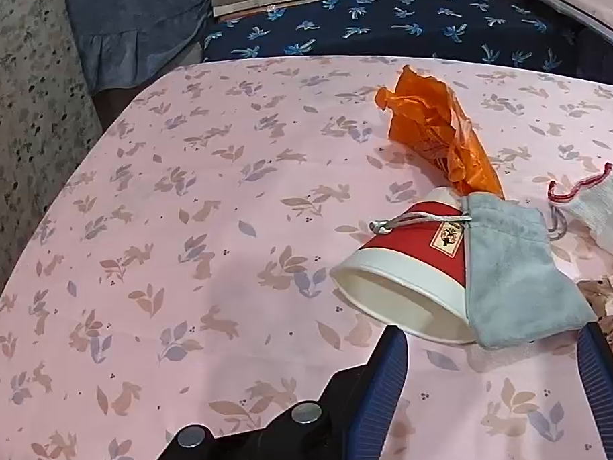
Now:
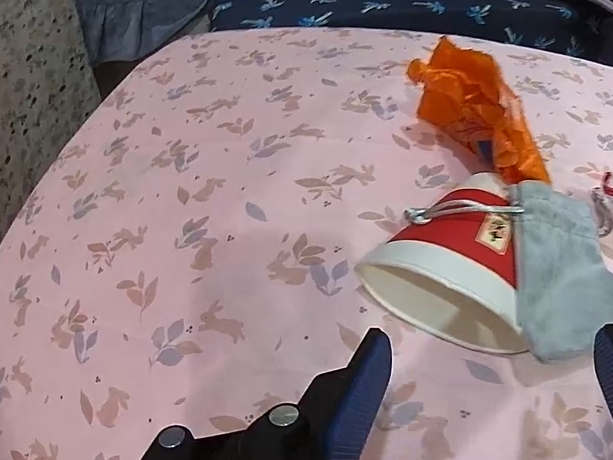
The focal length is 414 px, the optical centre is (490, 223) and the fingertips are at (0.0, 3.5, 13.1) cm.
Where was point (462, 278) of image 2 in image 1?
[420, 279]
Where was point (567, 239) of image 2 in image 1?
[515, 242]
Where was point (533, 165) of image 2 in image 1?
[481, 178]
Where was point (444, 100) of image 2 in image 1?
[410, 123]
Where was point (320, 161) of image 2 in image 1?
[302, 182]
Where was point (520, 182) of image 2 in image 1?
[469, 194]
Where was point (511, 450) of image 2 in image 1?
[465, 428]
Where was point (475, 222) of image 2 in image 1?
[430, 230]
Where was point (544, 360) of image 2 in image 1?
[487, 347]
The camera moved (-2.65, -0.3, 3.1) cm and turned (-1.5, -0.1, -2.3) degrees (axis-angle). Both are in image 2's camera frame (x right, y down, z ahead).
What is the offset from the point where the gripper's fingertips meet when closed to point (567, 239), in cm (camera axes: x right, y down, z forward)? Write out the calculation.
Match in image 1: (515, 242)
Lens distortion: small
With the camera's turn undone = (515, 242) rotated by (1.5, 0.1, 2.3) degrees = (515, 232)
Parallax in x = 515 - 567 = -52 px
Pixels from centre = 515 - 490 = 25 px
Depth = (focal length * move right - pixels from centre * move ahead) / parallax = (414 * (-2.65) - 25 * 3.1) / (-52) = (-1097.1 - 77.5) / (-52) = -1174.6 / (-52) = 22.6 cm
Right of the camera = (x - centre x) * depth / focal length = (567 - 490) * 22.6 / 414 = 4.2 cm
Down from the camera = (y - centre y) * depth / focal length = (239 - 223) * 22.6 / 414 = 0.9 cm
Offset = (right, down, depth) - fingertips = (4.2, 0.9, 22.6) - (0.0, 3.5, 13.1) = (4.2, -2.6, 9.5) cm
Is that point where the fingertips would close? no
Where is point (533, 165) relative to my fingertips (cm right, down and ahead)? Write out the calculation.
Match in image 1: (481, 178)
Lens distortion: small
With the camera's turn undone = (481, 178) rotated by (1.5, 0.1, 2.3) degrees = (484, 167)
Parallax in x = 484 - 533 = -49 px
Pixels from centre = 484 - 490 = -6 px
Depth = (focal length * move right - pixels from centre * move ahead) / parallax = (414 * (-2.65) - (-6) * 3.1) / (-49) = (-1097.1 - (-18.6)) / (-49) = -1078.5 / (-49) = 22.0 cm
Right of the camera = (x - centre x) * depth / focal length = (533 - 490) * 22.0 / 414 = 2.3 cm
Down from the camera = (y - centre y) * depth / focal length = (165 - 223) * 22.0 / 414 = -3.1 cm
Offset = (right, down, depth) - fingertips = (2.3, -3.1, 22.0) - (0.0, 3.5, 13.1) = (2.3, -6.6, 8.9) cm
Is that point where the fingertips would close? no
